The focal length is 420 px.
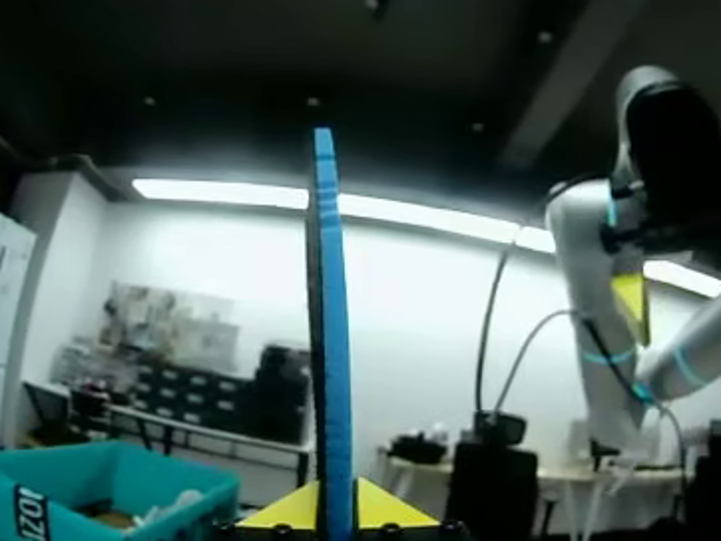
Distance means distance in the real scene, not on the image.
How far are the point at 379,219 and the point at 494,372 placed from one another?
5.024 feet

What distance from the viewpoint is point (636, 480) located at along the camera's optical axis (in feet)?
7.22

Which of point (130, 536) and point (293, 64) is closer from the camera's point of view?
point (130, 536)

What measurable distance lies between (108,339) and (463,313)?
2.96 meters

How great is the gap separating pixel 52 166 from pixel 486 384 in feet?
13.70

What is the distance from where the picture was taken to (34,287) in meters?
2.61

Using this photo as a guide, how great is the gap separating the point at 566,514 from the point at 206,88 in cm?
457.0

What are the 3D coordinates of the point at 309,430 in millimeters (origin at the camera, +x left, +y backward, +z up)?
(347, -2720, -1095)

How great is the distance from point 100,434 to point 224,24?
292.1 centimetres

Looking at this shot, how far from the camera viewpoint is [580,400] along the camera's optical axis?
301.0 centimetres

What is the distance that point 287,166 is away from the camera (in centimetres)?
324.5

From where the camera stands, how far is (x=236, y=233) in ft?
11.26

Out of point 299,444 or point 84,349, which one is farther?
point 84,349

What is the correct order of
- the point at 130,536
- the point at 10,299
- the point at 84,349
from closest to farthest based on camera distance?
the point at 130,536, the point at 10,299, the point at 84,349

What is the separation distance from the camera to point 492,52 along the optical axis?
7.987 feet

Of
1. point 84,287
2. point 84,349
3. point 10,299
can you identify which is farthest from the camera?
point 84,287

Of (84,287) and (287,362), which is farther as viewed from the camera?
(84,287)

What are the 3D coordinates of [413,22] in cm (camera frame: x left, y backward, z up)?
(-34.1, -232.6, 158.5)

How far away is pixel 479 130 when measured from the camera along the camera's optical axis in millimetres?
3261

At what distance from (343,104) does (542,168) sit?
5.642ft

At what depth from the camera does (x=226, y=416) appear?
2.55 meters

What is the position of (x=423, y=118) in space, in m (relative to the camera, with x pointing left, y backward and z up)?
(-0.509, -3.244, 1.247)

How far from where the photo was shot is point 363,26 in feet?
7.93
